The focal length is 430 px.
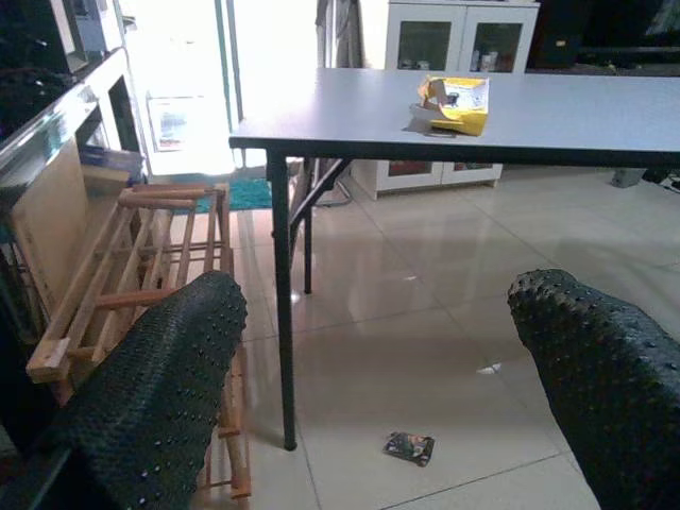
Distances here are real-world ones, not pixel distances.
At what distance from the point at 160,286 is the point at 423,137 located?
53.3cm

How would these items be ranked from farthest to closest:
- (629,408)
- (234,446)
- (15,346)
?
(234,446)
(15,346)
(629,408)

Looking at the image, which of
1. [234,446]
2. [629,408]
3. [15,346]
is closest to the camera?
[629,408]

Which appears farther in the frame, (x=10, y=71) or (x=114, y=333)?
(x=10, y=71)

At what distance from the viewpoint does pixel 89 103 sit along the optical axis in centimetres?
94.5

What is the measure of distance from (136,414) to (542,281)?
0.08 m

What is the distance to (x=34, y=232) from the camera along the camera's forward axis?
0.62m

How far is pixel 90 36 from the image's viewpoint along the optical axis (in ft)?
3.87

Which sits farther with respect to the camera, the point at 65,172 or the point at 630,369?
the point at 65,172

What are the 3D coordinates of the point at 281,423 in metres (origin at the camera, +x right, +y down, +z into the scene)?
(-0.142, 0.373, 0.963)

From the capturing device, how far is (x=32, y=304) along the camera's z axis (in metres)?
0.57

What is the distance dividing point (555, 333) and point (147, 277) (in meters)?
0.73

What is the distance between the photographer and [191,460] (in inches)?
2.71

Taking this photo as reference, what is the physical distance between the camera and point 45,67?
835mm

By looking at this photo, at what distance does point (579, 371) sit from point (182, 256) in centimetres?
74.4

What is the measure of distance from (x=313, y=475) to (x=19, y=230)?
2.196ft

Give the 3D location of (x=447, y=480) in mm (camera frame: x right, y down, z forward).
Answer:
(205, 449, 863)

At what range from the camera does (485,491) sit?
0.84 m

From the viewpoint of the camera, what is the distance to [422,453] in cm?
89.2

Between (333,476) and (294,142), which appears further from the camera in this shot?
(333,476)

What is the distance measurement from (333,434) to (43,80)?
912 mm

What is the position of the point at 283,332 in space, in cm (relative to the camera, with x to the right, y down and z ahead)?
(-10.9, 13.5, 76.7)

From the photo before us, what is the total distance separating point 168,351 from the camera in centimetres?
6.7
